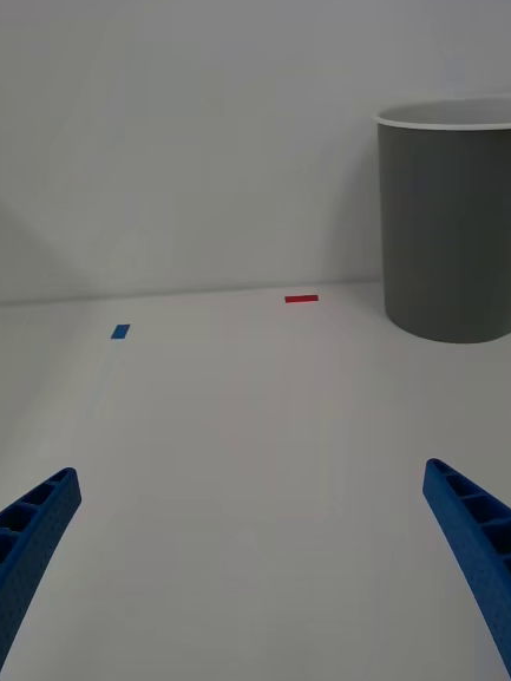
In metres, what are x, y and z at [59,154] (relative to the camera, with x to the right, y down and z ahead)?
(-0.245, -0.233, 0.579)

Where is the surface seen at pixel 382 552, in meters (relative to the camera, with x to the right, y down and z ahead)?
(0.087, 0.146, 0.314)

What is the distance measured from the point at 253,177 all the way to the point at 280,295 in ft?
0.529

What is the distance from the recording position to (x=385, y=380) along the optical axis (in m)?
0.473

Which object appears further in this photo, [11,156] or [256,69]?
[11,156]

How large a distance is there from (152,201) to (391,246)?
0.311m

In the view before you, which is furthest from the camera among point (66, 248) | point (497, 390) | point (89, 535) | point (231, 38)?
point (66, 248)

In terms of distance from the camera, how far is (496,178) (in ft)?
1.333

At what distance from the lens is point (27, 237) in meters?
0.639

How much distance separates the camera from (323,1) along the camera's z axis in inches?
19.44

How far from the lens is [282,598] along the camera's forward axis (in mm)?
293

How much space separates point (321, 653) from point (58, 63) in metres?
0.621

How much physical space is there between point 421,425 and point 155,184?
17.10 inches

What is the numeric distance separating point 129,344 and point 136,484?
0.232 m

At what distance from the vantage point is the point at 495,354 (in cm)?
49.5

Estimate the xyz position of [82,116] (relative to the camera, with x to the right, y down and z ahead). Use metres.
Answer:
(-0.209, -0.270, 0.557)

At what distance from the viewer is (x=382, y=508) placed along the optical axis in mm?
345

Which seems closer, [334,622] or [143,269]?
[334,622]

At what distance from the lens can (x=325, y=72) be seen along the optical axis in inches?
20.81

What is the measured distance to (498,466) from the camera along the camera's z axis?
368 mm

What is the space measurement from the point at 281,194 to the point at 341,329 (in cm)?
19.5

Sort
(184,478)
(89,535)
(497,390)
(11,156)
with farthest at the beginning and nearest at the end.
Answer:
1. (11,156)
2. (497,390)
3. (184,478)
4. (89,535)

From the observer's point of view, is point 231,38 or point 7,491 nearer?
point 7,491
